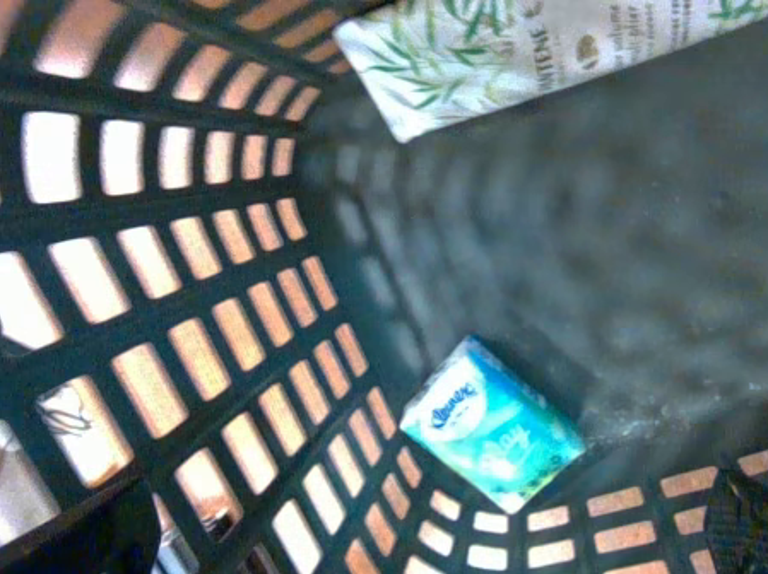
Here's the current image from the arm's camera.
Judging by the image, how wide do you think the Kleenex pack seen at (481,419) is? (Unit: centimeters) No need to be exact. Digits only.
7

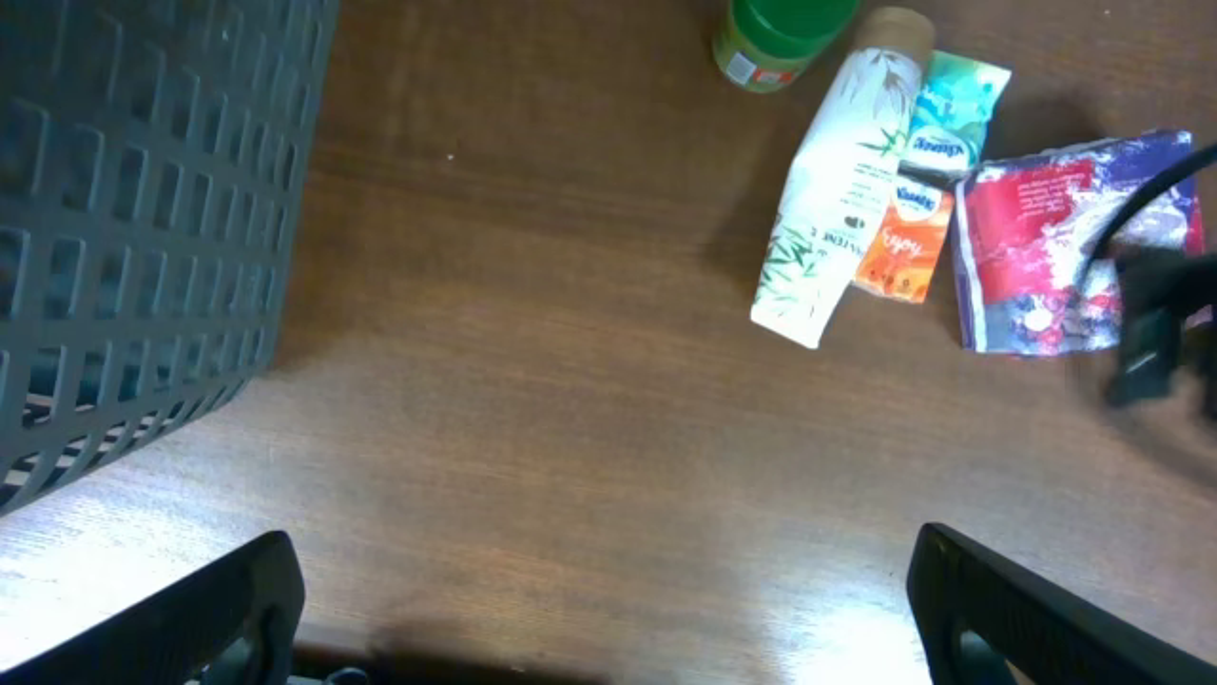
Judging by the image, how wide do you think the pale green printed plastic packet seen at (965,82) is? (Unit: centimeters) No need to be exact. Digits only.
5

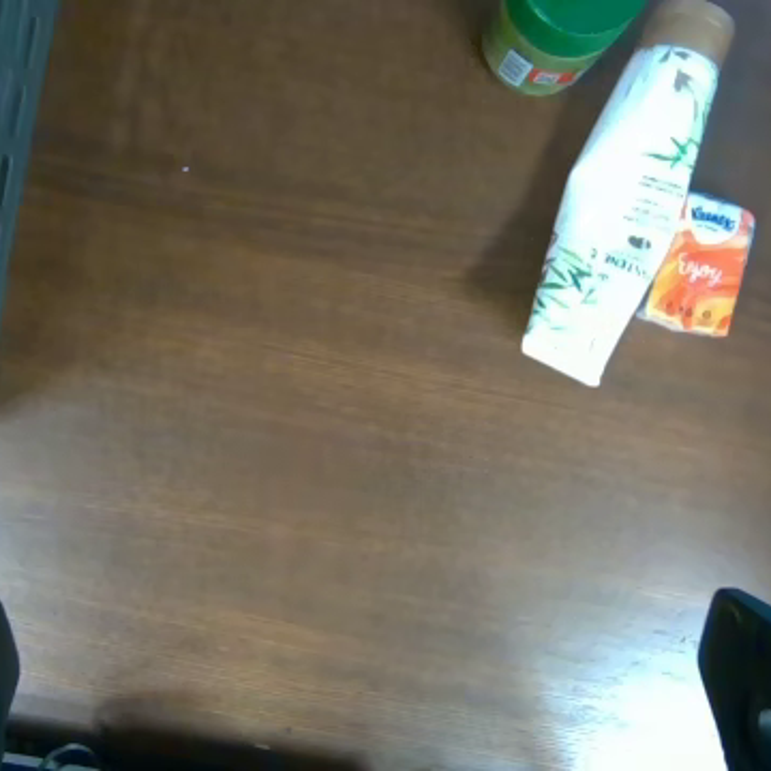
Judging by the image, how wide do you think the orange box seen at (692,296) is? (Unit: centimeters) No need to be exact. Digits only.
5

